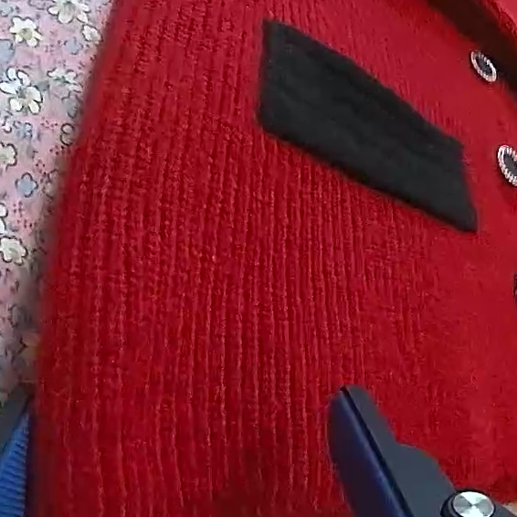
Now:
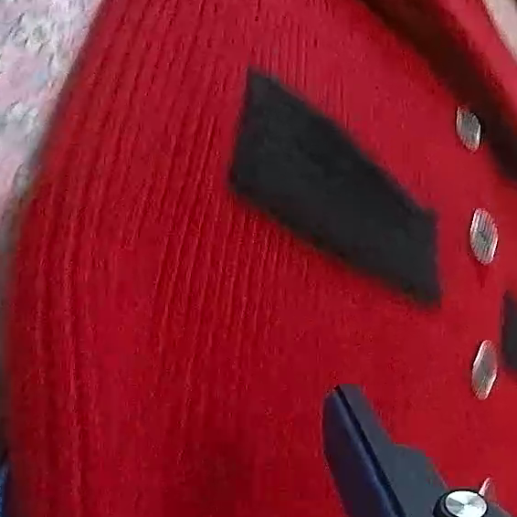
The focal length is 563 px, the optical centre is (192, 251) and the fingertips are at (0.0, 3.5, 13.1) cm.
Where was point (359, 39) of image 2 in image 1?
out of view
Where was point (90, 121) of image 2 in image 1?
[120, 80]
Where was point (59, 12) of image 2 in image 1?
out of view
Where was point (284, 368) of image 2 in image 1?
[329, 291]
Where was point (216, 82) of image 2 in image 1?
[235, 37]
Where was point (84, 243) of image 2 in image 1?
[120, 191]
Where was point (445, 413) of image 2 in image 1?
[493, 336]
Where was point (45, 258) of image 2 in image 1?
[83, 208]
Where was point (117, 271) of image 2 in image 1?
[157, 211]
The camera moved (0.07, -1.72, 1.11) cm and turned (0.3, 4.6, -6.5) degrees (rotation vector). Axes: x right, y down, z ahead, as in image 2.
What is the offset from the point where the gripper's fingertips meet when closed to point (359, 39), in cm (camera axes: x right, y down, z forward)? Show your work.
Match in image 1: out of view, so can't triangulate
Estimated depth ≈ 23.6 cm
Right of the camera ≈ 7.6 cm
Down from the camera ≈ -9.7 cm
Offset = (right, down, depth) − fingertips = (7.6, -9.7, 23.6) − (0.0, 3.5, 13.1) = (7.6, -13.2, 10.5) cm
Between the fingers? no
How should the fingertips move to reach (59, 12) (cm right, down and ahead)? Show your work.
Match in image 1: out of view, so can't triangulate
Estimated depth ≈ 14.1 cm
Right of the camera ≈ -3.6 cm
Down from the camera ≈ -6.6 cm
Offset = (right, down, depth) − fingertips = (-3.6, -6.6, 14.1) − (0.0, 3.5, 13.1) = (-3.6, -10.1, 1.0) cm
Between the fingers? no
